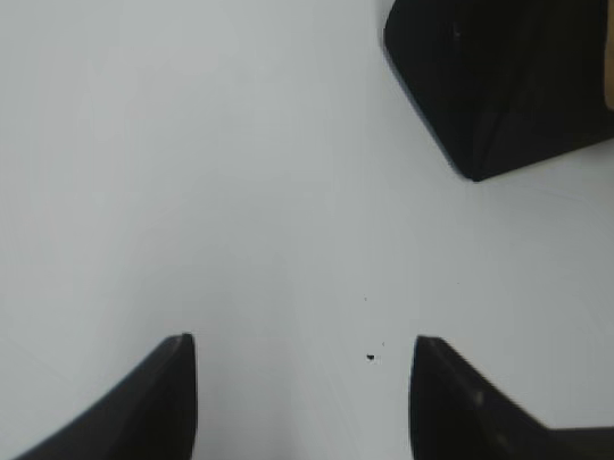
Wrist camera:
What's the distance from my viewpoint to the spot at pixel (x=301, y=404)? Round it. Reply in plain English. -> Somewhere near 28 centimetres.
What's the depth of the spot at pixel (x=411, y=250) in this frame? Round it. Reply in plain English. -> It's about 32 centimetres away.
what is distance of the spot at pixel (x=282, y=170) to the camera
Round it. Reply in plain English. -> Looks like 35 centimetres.
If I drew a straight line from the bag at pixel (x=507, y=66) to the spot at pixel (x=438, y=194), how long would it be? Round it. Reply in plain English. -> They're about 9 centimetres apart.
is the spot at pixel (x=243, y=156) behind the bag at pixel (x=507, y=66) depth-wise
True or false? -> True.
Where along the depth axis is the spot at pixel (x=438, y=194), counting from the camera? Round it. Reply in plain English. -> Roughly 34 centimetres from the viewpoint.
